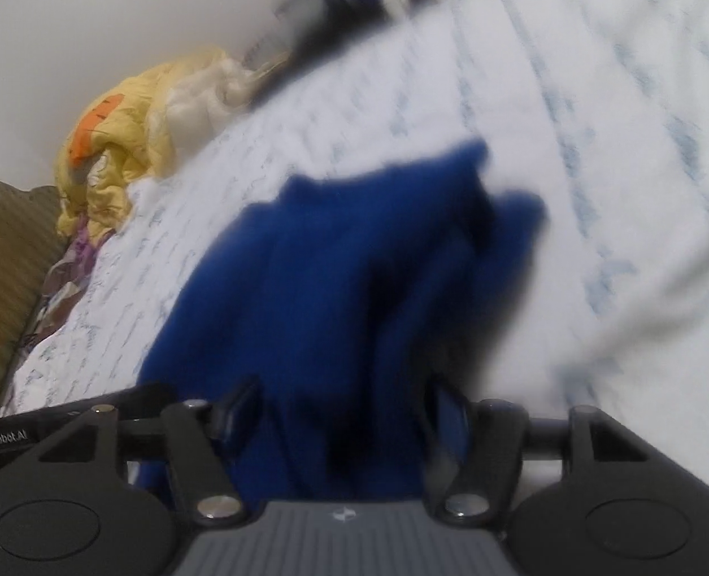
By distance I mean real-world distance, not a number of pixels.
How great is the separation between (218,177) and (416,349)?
502 mm

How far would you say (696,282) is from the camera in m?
0.12

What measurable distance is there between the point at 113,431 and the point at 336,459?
0.275 feet

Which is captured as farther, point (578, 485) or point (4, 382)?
point (4, 382)

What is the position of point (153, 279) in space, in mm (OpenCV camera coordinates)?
(-253, -11, 491)

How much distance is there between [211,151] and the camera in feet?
2.28

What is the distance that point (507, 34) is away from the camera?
1.083 ft

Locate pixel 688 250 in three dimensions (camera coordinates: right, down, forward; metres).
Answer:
(0.134, -0.015, 0.130)

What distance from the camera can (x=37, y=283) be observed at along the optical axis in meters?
1.31

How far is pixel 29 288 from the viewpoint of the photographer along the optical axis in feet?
4.14

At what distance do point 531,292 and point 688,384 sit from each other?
0.262 ft

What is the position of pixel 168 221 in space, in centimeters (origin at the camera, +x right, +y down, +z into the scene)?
(-28.1, -10.0, 59.2)

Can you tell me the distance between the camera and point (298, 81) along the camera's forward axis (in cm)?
64.6

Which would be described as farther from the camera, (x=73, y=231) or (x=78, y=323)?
(x=73, y=231)

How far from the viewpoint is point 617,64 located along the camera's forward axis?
217 mm

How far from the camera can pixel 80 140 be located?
80.3cm

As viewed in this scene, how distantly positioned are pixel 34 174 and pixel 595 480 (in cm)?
250.8

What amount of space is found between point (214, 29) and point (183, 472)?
2230 millimetres

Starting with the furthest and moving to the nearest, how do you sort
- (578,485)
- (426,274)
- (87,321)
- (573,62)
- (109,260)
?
(109,260), (87,321), (573,62), (426,274), (578,485)

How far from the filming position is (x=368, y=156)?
1.108ft

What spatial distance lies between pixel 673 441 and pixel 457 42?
1.361 ft

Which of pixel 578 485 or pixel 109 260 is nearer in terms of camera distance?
pixel 578 485

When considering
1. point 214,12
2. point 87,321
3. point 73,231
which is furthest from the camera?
point 214,12
